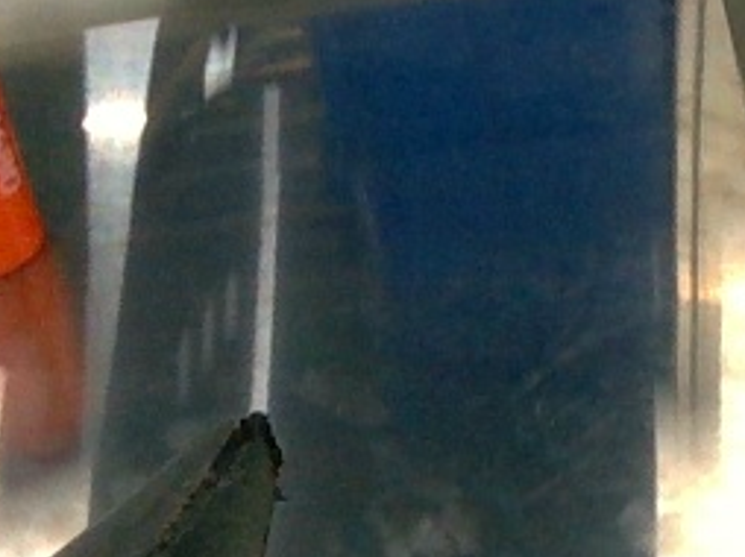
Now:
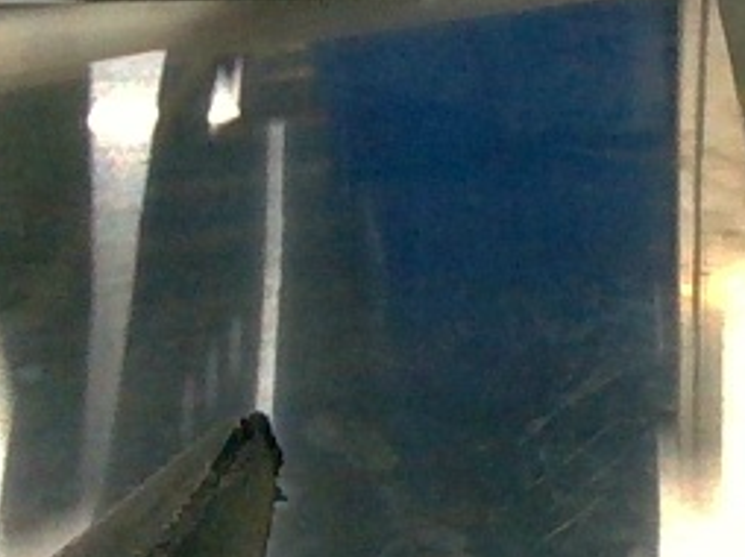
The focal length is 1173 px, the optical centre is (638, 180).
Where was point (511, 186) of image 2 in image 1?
[507, 149]
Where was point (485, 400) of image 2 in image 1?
[479, 356]
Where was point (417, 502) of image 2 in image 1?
[409, 455]
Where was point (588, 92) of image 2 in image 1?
[585, 60]
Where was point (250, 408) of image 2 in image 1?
[239, 364]
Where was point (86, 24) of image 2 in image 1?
out of view
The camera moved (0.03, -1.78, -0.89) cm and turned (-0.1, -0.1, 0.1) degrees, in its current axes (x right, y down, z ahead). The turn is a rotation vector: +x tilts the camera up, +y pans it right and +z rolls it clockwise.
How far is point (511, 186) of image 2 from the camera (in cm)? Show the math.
In image 1: (507, 149)
Lens distortion: small
With the camera's turn undone = (507, 149) rotated by (0.1, 0.1, -0.1) degrees = (509, 147)
Parallax in y = 147 − 186 = -39 px
Pixels from centre = 147 − 180 = -33 px
Depth = (focal length × move down − pixels from centre × move ahead) / parallax = (1173 × (-1.78) − (-33) × (-0.89)) / (-39) = (-2087.94 − 29.37) / (-39) = -2117.31 / (-39) = 54.3 cm
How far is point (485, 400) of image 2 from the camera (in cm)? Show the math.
In image 1: (479, 356)
Lens distortion: small
With the camera's turn undone = (479, 356) rotated by (0.1, 0.1, -0.1) degrees = (481, 354)
Parallax in y = 354 − 400 = -46 px
Pixels from centre = 354 − 180 = 174 px
Depth = (focal length × move down − pixels from centre × move ahead) / parallax = (1173 × (-1.78) − 174 × (-0.89)) / (-46) = (-2087.94 − (-154.86)) / (-46) = -1933.08 / (-46) = 42.0 cm
